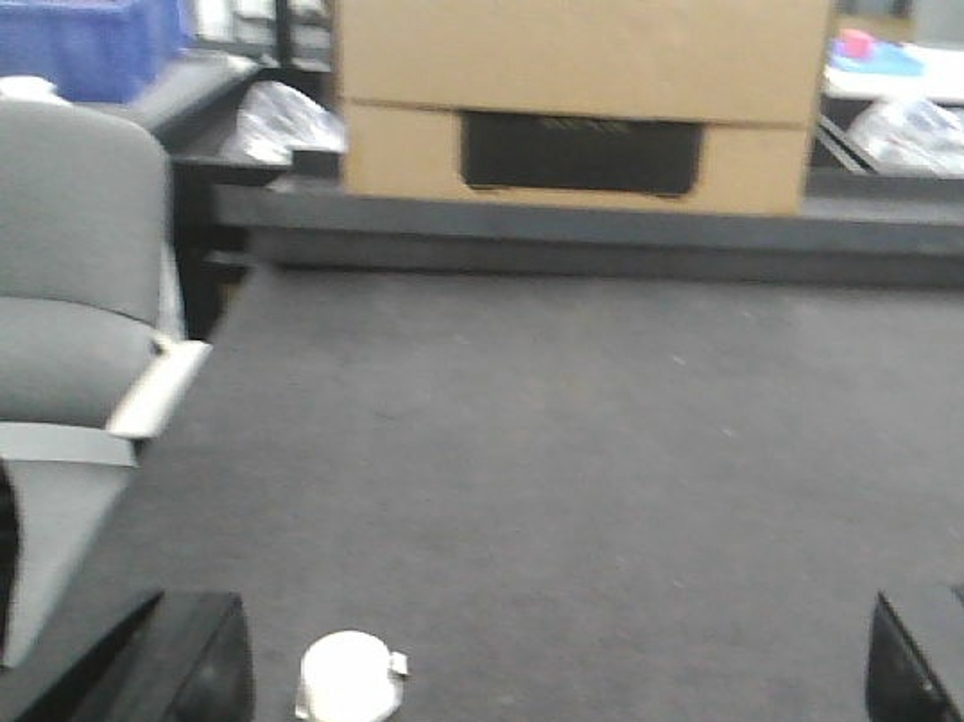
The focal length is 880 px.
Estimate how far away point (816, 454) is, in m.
0.681
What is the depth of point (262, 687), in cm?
46.6
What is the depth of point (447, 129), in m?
0.853
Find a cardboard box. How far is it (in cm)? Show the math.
Pixel: (550, 103)
Endpoints: (343, 106), (817, 106)
Span in the image = 817 - 343 = 474 px
Real span ≈ 46.3 cm
Depth = focal length * real span / span in the image = 880 * 46.3 / 474 = 86.0 cm
